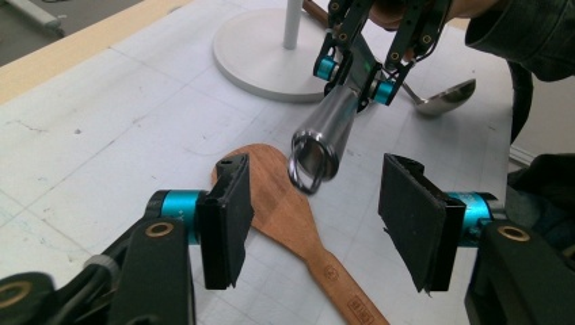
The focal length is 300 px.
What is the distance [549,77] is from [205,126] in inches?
14.25

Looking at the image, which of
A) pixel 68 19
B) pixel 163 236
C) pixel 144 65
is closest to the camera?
pixel 163 236

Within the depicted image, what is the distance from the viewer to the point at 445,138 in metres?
0.35

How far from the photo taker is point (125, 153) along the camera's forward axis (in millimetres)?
289

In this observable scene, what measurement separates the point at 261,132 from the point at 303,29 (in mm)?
206

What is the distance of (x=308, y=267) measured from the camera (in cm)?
23.7

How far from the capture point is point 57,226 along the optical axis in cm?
24.0

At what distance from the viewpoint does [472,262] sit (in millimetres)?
260

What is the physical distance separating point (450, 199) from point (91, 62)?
1.401 feet

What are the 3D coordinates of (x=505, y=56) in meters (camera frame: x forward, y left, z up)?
(0.289, -0.215, 0.105)

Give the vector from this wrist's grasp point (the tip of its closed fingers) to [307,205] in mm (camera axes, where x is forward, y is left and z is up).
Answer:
(155, -8, -32)

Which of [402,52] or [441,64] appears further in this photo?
[441,64]

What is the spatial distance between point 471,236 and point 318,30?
0.42m

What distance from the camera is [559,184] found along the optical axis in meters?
0.42

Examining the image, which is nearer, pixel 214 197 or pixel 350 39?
pixel 214 197

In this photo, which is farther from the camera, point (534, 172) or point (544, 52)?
point (534, 172)

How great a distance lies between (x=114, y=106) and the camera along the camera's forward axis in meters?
0.32

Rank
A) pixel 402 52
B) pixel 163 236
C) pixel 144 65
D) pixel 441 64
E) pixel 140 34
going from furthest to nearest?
pixel 441 64 → pixel 140 34 → pixel 144 65 → pixel 402 52 → pixel 163 236

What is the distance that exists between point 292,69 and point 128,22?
0.27m

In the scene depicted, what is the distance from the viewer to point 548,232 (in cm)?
36.2

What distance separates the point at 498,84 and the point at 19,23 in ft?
6.31

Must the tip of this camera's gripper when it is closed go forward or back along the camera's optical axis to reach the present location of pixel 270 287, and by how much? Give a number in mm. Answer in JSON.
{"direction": "forward", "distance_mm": 116}

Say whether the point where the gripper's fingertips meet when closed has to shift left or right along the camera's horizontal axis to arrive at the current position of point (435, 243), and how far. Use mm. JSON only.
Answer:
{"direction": "right", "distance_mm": 27}

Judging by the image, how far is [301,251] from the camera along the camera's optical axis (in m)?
0.24

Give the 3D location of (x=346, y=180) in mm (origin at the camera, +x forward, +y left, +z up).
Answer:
(297, -59, -19)

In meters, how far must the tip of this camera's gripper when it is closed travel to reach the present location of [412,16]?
0.15

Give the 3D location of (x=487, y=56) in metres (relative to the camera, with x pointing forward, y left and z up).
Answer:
(0.470, -0.322, 0.171)
